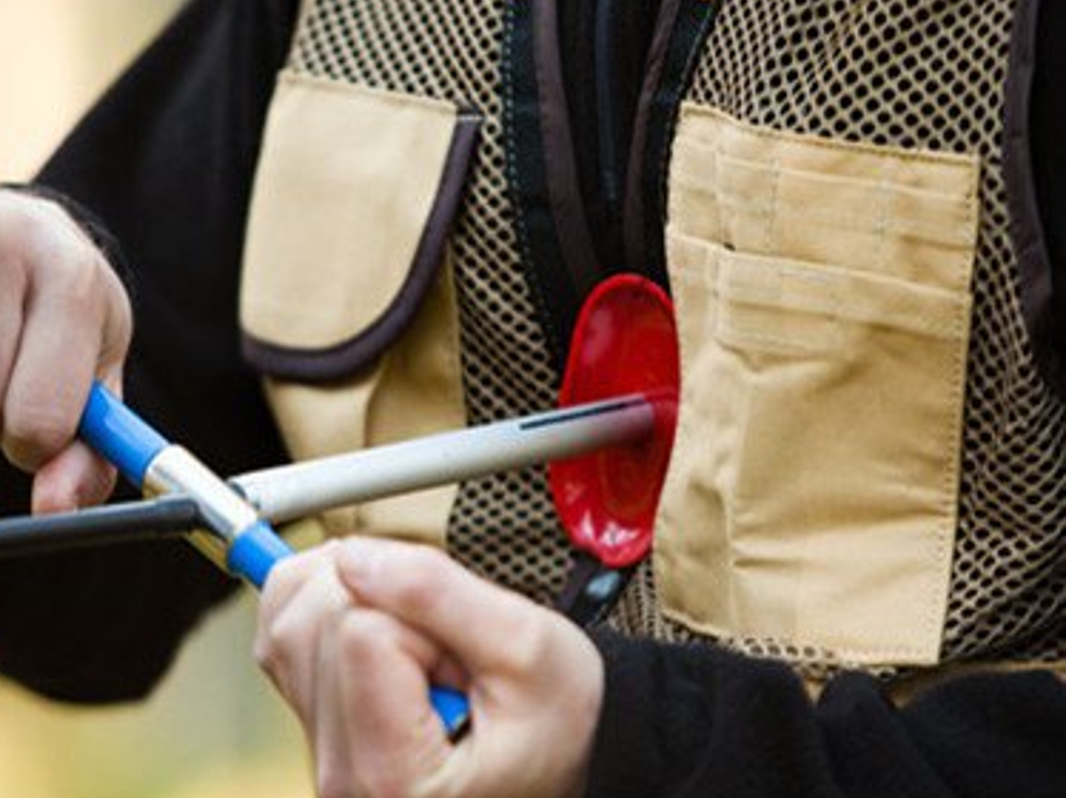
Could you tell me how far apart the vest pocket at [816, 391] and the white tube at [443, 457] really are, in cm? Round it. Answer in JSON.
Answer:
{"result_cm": 13}
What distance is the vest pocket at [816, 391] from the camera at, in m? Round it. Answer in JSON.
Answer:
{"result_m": 1.43}
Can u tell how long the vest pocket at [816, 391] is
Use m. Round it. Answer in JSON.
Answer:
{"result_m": 0.17}
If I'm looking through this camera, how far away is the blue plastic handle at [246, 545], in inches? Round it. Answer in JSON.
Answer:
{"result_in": 53}
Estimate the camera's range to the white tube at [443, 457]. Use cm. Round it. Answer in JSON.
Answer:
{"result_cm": 147}
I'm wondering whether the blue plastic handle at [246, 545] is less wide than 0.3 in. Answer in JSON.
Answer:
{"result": false}
